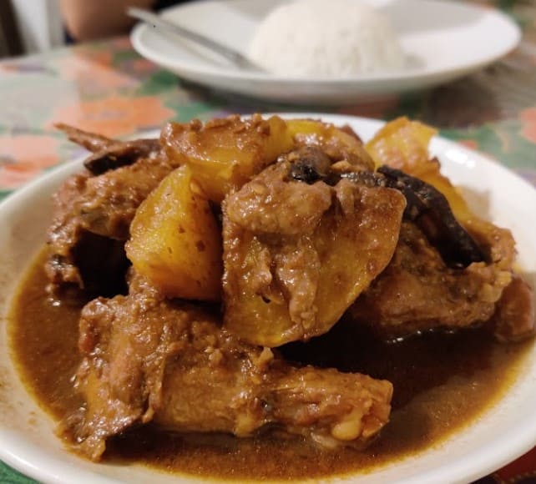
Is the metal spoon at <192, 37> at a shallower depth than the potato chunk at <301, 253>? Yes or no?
no

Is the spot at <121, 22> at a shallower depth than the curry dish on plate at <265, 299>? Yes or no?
no

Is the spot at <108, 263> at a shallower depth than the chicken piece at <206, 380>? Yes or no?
no

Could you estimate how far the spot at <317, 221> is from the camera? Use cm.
24.9

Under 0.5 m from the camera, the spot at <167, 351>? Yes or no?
yes

